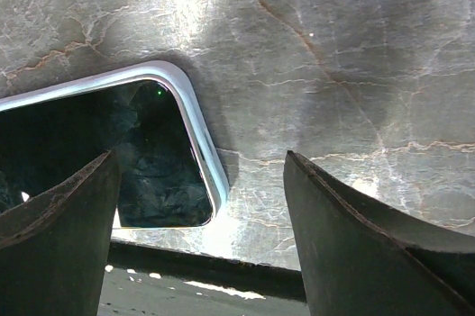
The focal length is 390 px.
> Side offset from my fingertips to the phone at (13, 144)? Give it in inches. Use signs: + is left.
3.6
> Tell me whether the jaws would still fall short of the phone at (13, 144) once pushed 2 inches along their axis. (yes/no)
no
